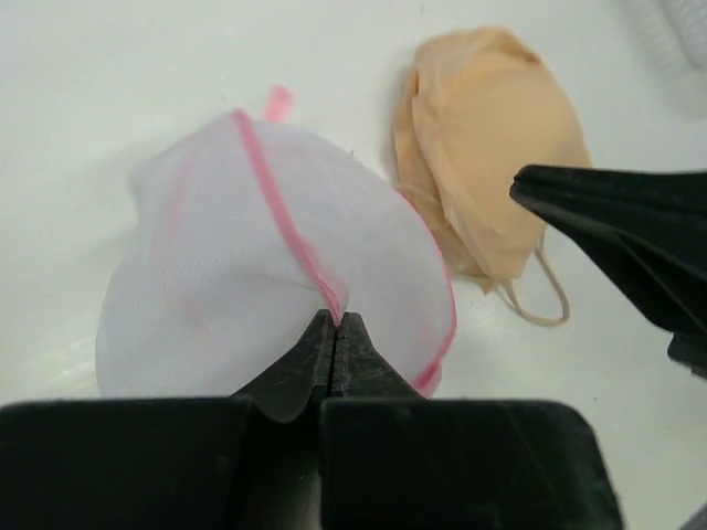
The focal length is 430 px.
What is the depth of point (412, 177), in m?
0.316
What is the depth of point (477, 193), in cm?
30.1
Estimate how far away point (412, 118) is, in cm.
31.0
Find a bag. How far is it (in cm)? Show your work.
Position in the image: (484, 113)
Edges: (473, 278), (507, 32)
Apparent size = √((507 - 473)² + (278 - 32)²) = 248 px
True size ≈ 18.2 cm
Distance from the camera = focal length × true size / apparent size = 430 × 18.2 / 248 = 31.6 cm
